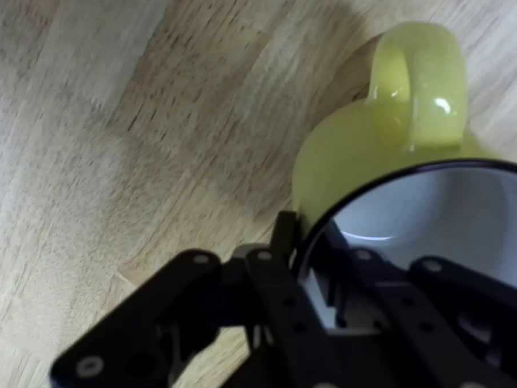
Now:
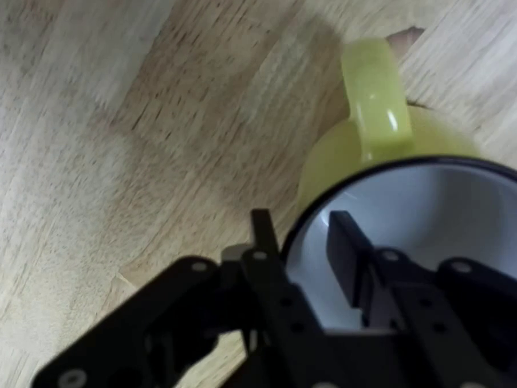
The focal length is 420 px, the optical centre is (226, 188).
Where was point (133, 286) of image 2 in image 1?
[132, 284]
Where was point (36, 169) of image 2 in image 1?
[35, 171]
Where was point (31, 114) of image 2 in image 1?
[28, 117]
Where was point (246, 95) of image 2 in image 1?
[239, 96]
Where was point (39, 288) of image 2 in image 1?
[39, 288]
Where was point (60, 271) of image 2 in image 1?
[60, 271]
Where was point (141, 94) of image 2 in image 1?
[136, 95]
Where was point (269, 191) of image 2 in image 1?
[264, 190]
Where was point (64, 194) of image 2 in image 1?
[62, 195]
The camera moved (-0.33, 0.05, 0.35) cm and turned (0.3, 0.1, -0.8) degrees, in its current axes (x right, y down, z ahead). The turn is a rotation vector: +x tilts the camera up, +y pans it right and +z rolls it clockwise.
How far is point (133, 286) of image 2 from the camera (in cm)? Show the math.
Match in image 1: (132, 284)
Lens distortion: small
With the camera's turn undone = (132, 284) rotated by (-0.3, -0.1, 0.8) degrees = (130, 285)
Shift in x = 130 - 133 = -3 px, too small to triangulate
Depth ~ 28.8 cm
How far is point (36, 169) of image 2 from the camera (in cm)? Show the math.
Match in image 1: (35, 171)
Lens distortion: small
With the camera's turn undone = (35, 171) rotated by (-0.3, -0.1, 0.8) degrees = (34, 171)
Shift in x = 34 - 36 = -2 px, too small to triangulate
Depth ~ 26.5 cm
